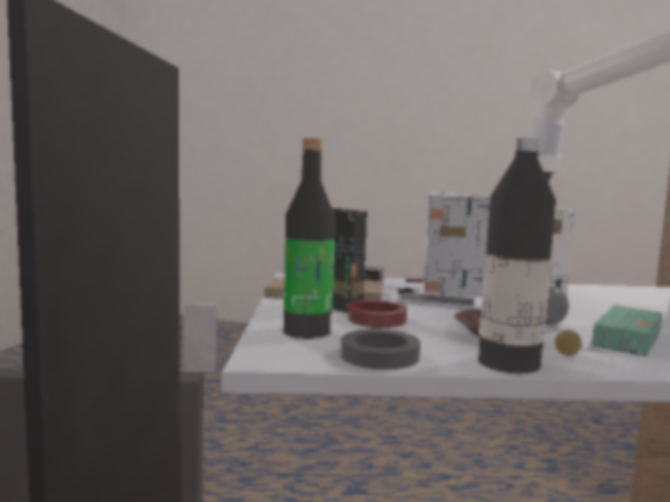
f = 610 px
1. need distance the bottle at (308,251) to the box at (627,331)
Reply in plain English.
The 3D distance between the bottle at (308,251) and the box at (627,331) comes to 496 mm.
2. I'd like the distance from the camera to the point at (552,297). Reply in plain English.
The point at (552,297) appears at a camera distance of 1007 mm.
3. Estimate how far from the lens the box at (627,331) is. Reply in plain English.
The range from the camera to the box at (627,331) is 890 mm.
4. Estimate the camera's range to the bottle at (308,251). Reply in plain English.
The camera is separated from the bottle at (308,251) by 905 mm.
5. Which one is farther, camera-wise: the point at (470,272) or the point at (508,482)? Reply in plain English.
In terms of distance to the camera, between the point at (470,272) and the point at (508,482) the larger belongs to the point at (508,482).
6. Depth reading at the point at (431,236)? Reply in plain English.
The point at (431,236) has a depth from the camera of 1248 mm.
